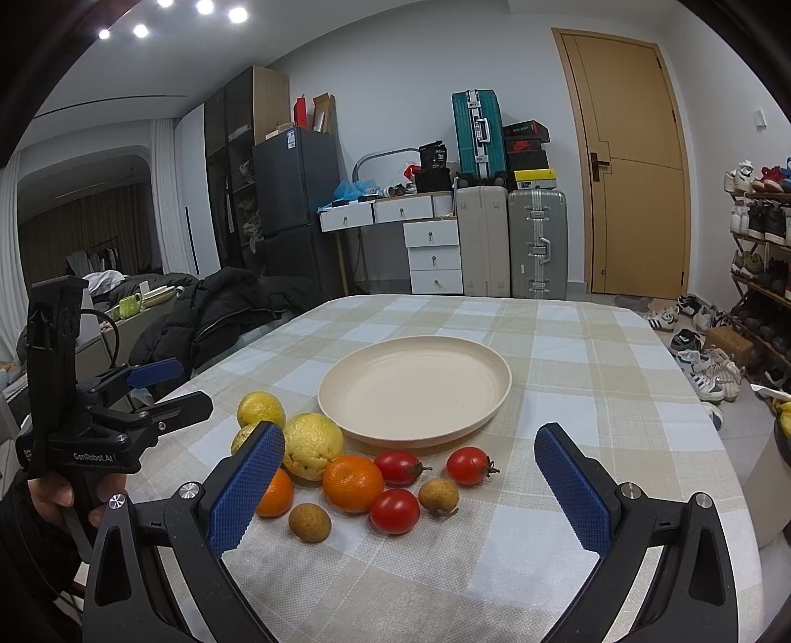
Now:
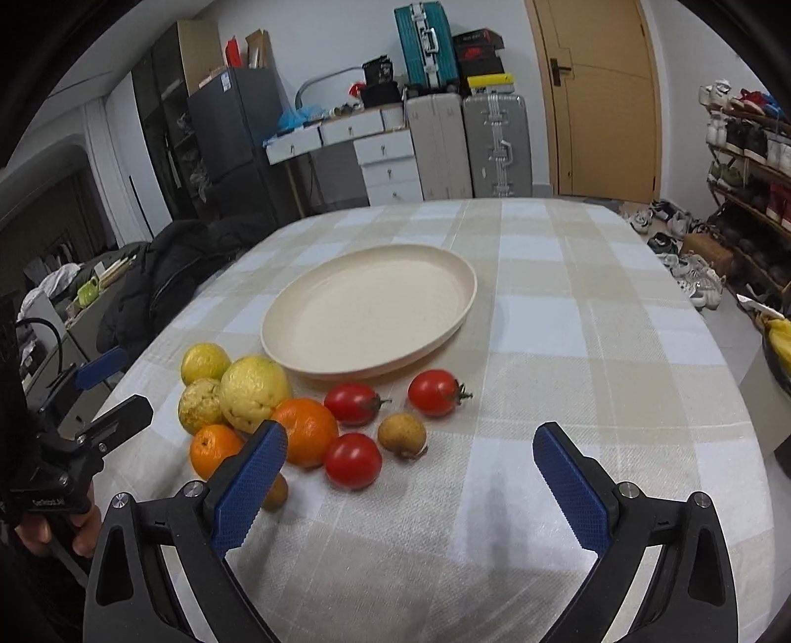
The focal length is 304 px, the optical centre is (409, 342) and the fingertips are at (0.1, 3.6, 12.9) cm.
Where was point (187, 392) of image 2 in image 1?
[244, 431]
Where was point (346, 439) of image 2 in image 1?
[392, 493]
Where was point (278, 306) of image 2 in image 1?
[333, 375]
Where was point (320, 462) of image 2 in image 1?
[366, 510]
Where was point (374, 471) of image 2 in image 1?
[411, 521]
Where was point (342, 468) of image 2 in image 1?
[385, 516]
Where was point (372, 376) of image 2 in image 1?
[417, 447]
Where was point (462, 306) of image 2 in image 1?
[497, 398]
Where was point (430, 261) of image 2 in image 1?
[471, 356]
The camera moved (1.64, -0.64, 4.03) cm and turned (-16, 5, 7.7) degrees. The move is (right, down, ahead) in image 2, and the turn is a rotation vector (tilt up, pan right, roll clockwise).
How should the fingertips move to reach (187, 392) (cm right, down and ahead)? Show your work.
In image 1: (244, 431)
Lens distortion: too large to triangulate
Depth by eye ~ 17.3 cm
Right of the camera ~ -15.9 cm
Down from the camera ~ 3.6 cm
Offset = (right, down, depth) - fingertips = (-15.9, 3.6, 17.3) - (0.1, 3.6, 12.9) = (-16.0, 0.0, 4.4) cm
Is that point where the fingertips would close? no
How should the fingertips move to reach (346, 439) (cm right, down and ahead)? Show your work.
In image 1: (392, 493)
Lens distortion: too large to triangulate
Depth by eye ~ 14.5 cm
Right of the camera ~ -3.2 cm
Down from the camera ~ 4.9 cm
Offset = (right, down, depth) - fingertips = (-3.2, 4.9, 14.5) - (0.1, 3.6, 12.9) = (-3.3, 1.3, 1.6) cm
Is that point where the fingertips would close? maybe
